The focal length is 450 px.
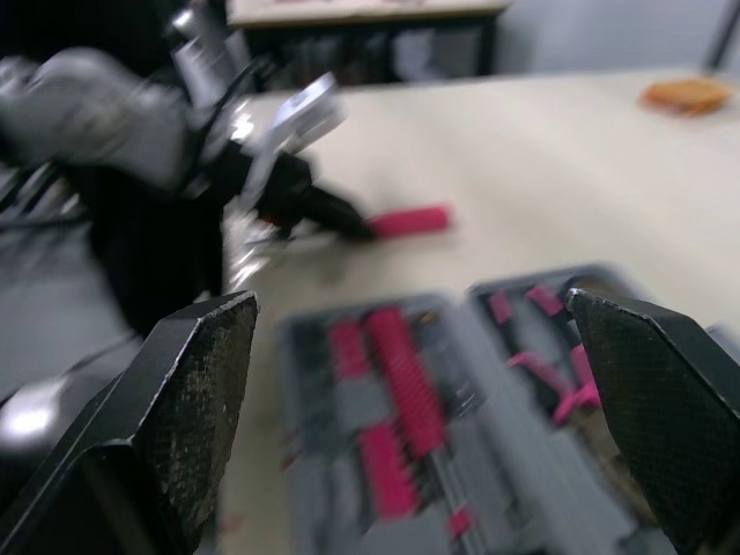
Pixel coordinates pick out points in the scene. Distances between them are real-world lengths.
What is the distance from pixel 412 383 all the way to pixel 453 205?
0.226 m

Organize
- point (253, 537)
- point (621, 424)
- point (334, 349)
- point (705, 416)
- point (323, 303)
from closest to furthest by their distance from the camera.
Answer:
point (705, 416) < point (621, 424) < point (253, 537) < point (334, 349) < point (323, 303)

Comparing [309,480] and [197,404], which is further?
[309,480]

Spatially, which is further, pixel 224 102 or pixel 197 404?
pixel 224 102

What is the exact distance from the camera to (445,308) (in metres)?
0.302

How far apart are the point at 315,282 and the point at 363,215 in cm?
7.7

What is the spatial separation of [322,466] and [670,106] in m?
0.654

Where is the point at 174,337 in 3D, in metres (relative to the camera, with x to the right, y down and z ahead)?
(-0.030, 0.009, 0.069)

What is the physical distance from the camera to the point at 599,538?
0.196 m

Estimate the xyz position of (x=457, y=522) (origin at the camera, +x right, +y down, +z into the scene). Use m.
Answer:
(0.039, 0.110, 0.203)

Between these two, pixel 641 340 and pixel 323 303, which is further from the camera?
pixel 323 303

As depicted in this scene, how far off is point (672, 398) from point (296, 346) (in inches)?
9.47

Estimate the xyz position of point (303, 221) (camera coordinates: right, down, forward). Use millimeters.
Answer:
(-57, -47, 384)

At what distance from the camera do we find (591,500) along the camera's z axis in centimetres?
20.7

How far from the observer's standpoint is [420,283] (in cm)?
34.4

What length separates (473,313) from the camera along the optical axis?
29.8cm

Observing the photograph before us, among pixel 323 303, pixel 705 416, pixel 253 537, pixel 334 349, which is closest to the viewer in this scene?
pixel 705 416

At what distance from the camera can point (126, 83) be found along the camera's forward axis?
0.987 ft

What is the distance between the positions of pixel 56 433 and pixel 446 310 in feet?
0.917

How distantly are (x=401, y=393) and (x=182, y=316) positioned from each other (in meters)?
0.188

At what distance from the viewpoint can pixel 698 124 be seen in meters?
0.587

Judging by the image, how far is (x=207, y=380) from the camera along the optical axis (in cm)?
7.3

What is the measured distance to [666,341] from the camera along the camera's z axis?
2.71 inches
